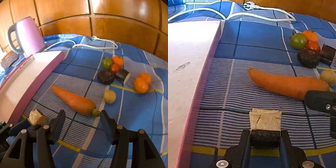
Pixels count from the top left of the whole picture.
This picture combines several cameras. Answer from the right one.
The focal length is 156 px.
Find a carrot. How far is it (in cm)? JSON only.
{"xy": [287, 84], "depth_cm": 17.8}
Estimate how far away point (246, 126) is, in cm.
14.9
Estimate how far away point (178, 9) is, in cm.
40.2
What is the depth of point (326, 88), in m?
0.18
